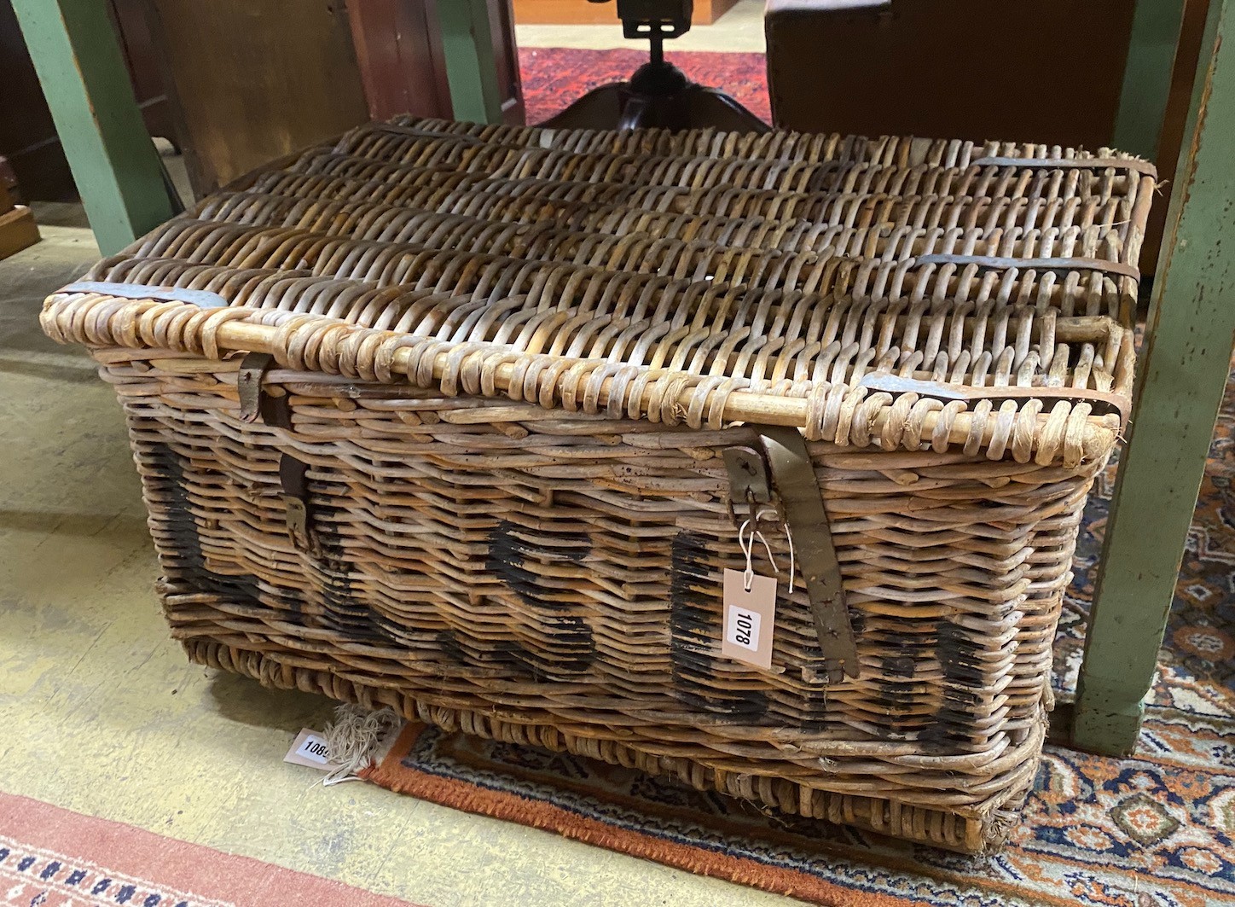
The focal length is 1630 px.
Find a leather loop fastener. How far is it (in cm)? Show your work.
Position in the image: (298, 504)
Endpoints: (288, 454), (306, 554)
Span in the image = sqrt((306 - 288)^2 + (554 - 454)^2) = 102 px
True span ≈ 7.7 cm
Depth = focal length * true span / span in the image = 1630 * 7.7 / 102 = 123.0 cm
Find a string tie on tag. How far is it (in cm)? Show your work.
Position in the image: (751, 549)
Endpoints: (750, 590), (756, 514)
Span in the image = sqrt((756 - 750)^2 + (590 - 514)^2) = 76 px
True span ≈ 5.1 cm
Depth = focal length * true span / span in the image = 1630 * 5.1 / 76 = 109.4 cm
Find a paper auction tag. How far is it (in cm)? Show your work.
Position in the image: (749, 619)
Endpoints: (741, 571), (750, 664)
Span in the image = sqrt((750 - 741)^2 + (664 - 571)^2) = 93 px
True span ≈ 6.5 cm
Depth = focal length * true span / span in the image = 1630 * 6.5 / 93 = 113.9 cm
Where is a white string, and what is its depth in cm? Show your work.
Position in the image: (767, 546)
Endpoints: (755, 514), (791, 595)
Span in the image = sqrt((791 - 755)^2 + (595 - 514)^2) = 89 px
True span ≈ 6.0 cm
Depth = focal length * true span / span in the image = 1630 * 6.0 / 89 = 109.9 cm
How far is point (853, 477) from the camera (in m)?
1.05
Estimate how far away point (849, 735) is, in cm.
116.3
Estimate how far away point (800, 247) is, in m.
1.24
